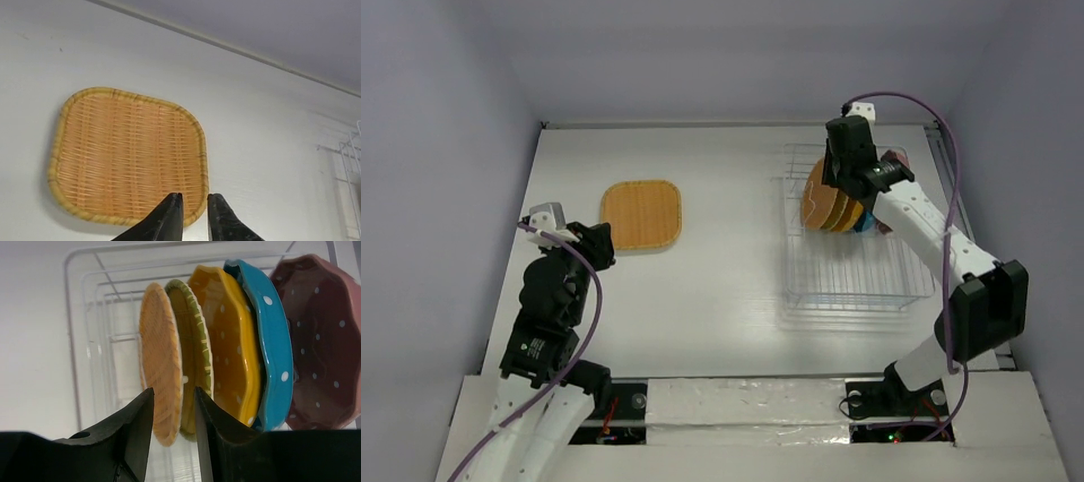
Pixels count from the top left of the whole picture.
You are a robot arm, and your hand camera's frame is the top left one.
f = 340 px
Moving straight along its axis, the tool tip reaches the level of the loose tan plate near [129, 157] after 18.5 cm.
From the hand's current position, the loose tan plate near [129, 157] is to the left.
